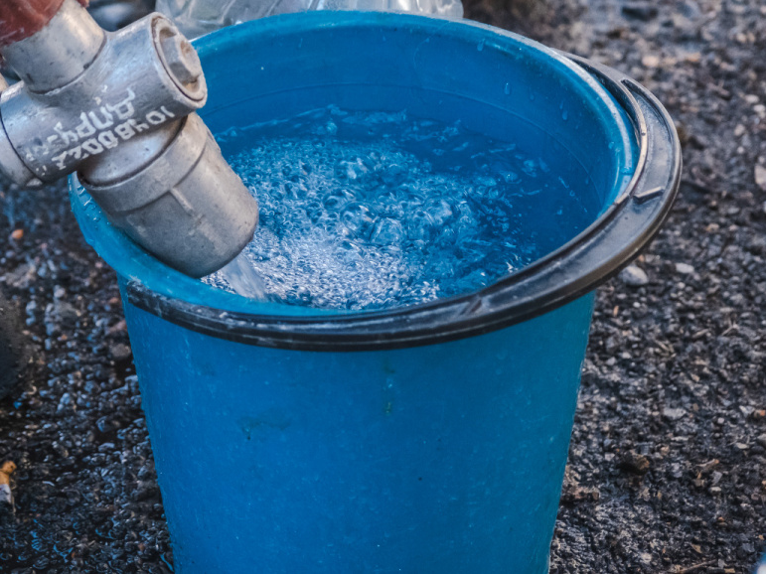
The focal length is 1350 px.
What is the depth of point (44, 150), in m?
0.645
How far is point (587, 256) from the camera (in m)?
0.621
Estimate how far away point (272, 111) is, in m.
0.856
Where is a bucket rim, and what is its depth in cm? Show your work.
Pixel: (461, 308)
Opposite edges: (127, 303), (676, 184)
Apparent size = sqrt((676 - 127)**2 + (303 - 184)**2) = 562 px
True size ~ 25.6 cm
Depth = focal length * true size / apparent size = 1350 * 25.6 / 562 = 61.5 cm
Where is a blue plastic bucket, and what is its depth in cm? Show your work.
Pixel: (400, 375)
Opposite edges: (257, 570), (538, 46)
Apparent size = sqrt((538 - 257)**2 + (570 - 46)**2) = 595 px
True size ~ 30.6 cm
Depth = focal length * true size / apparent size = 1350 * 30.6 / 595 = 69.4 cm
